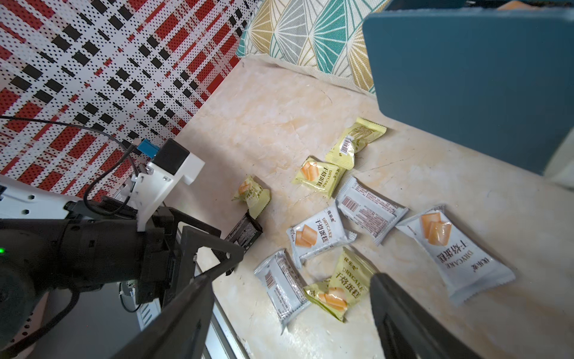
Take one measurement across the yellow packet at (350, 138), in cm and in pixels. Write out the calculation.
Real size ≈ 3.6 cm
Opposite edges: (343, 132), (361, 149)
Apparent size = √((361 - 343)² + (149 - 132)²) = 25 px
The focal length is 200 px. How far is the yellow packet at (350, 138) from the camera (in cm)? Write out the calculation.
Depth = focal length · real size / apparent size = 200 · 3.6 / 25 = 28.8 cm
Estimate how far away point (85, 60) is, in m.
0.462
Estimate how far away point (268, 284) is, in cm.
26.0
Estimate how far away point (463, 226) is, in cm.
21.7
